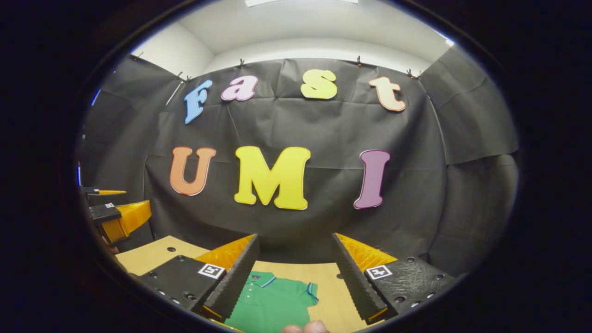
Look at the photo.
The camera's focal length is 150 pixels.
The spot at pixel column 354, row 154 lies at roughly 61.8 cm from the camera.
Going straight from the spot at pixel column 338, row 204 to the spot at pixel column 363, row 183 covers 15.2 cm.
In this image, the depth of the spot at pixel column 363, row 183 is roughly 59.8 cm.
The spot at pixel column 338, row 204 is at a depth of 61.2 cm.
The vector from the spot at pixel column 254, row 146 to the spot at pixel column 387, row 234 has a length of 83.3 cm.
